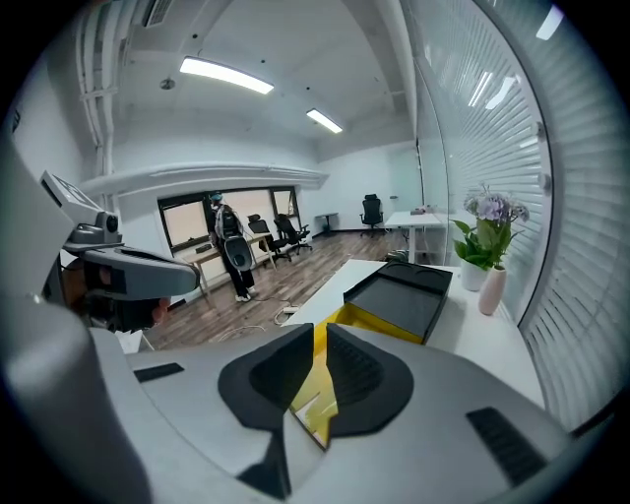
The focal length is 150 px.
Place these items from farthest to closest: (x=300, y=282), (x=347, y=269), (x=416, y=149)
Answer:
1. (x=416, y=149)
2. (x=300, y=282)
3. (x=347, y=269)

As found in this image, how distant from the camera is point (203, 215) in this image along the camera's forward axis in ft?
8.358

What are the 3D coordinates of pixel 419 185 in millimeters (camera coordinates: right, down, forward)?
(2535, -1658, 3096)

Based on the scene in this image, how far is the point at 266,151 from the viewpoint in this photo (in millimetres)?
3013

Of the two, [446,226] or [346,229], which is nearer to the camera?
[446,226]

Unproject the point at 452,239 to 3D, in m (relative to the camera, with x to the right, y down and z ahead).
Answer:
(1.053, -0.100, 0.931)

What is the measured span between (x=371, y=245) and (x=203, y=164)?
3.506 metres

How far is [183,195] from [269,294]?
2482mm

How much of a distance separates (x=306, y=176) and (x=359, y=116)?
2274 millimetres

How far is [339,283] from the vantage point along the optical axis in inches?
21.83

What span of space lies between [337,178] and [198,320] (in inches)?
189.30

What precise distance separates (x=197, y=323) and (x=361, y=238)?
3.850 meters

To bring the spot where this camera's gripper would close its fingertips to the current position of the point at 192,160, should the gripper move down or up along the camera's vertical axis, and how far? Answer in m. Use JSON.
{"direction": "up", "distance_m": 1.611}

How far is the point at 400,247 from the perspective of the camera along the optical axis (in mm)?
2799

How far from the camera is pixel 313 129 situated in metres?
3.512

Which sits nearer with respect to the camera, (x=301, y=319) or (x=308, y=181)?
(x=301, y=319)

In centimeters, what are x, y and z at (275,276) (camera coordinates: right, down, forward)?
(-76.2, 42.8, 261.9)

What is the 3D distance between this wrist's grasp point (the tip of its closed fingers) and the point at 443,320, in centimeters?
38.7

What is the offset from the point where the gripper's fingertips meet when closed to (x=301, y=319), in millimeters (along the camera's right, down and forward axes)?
(-37, 136, 293)

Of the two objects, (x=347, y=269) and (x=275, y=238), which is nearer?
(x=347, y=269)

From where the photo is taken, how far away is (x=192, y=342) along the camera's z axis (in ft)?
4.064

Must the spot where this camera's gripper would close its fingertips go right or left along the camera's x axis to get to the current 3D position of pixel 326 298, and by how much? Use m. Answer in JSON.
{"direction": "right", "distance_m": 0.036}

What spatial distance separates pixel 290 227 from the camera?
10.695ft

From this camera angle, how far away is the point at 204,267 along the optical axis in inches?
100.29

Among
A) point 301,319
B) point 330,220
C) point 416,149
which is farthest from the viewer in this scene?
point 330,220

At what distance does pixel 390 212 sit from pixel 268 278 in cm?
348.9

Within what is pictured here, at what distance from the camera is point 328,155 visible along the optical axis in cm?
426.5
